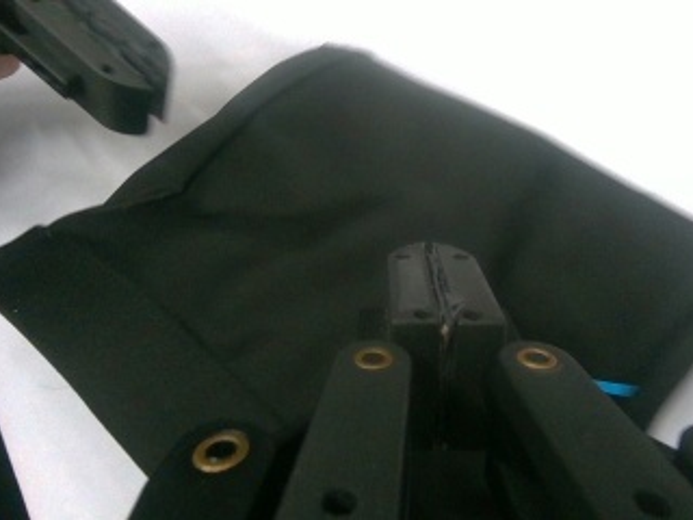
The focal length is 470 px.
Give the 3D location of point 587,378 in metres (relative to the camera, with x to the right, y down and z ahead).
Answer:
(0.034, 0.017, 0.064)

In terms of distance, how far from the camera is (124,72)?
0.139 meters

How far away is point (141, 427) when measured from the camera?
0.498 feet

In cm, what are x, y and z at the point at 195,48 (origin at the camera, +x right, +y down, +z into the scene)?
(-9.3, -13.2, 30.0)

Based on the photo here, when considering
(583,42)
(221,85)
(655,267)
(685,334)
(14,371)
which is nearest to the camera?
(685,334)

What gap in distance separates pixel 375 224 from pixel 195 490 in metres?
0.156

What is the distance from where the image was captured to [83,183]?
252 millimetres

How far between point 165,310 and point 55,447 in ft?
0.195

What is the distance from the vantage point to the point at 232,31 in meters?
0.301

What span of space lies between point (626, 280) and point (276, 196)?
149mm

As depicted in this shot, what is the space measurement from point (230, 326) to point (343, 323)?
44 mm

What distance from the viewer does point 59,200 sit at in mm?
248

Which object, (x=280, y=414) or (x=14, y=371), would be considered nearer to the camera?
(x=280, y=414)

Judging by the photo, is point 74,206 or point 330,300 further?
point 74,206

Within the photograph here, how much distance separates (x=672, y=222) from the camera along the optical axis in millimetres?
170

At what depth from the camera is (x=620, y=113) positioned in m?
0.203

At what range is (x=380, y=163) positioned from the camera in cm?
21.7
